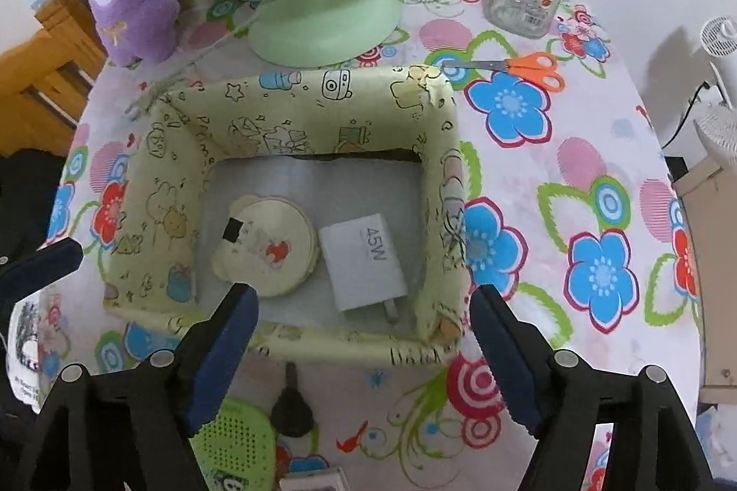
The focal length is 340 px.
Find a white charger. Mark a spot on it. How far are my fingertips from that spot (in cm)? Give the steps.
Where the fingertips would meet: pixel (365, 294), depth ~ 12.9 cm
White charger: pixel (358, 247), depth ~ 21.5 cm
Forward = object depth - fingertip depth = 21.5 - 12.9 = 8.6 cm
Right of the fingertips ~ -0.4 cm
Down from the fingertips ~ -0.7 cm
Distance = sqrt(forward**2 + right**2 + down**2) = sqrt(8.6**2 + (-0.4)**2 + (-0.7)**2) = 8.6 cm
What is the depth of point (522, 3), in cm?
27.4
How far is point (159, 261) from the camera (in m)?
0.197
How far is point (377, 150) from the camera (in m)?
0.250
